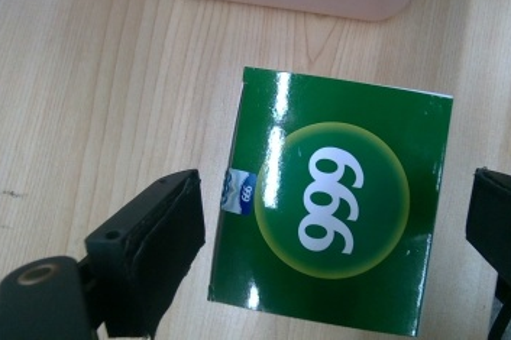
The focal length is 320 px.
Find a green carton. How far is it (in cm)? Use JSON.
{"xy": [333, 181], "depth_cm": 11.2}
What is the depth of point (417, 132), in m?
0.112
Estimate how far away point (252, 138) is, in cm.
11.4
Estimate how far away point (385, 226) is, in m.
0.110
